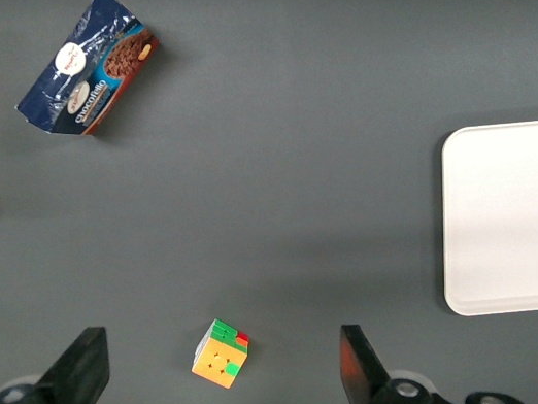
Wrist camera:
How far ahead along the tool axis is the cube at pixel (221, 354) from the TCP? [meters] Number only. 0.330
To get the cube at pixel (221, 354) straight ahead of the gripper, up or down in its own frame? down
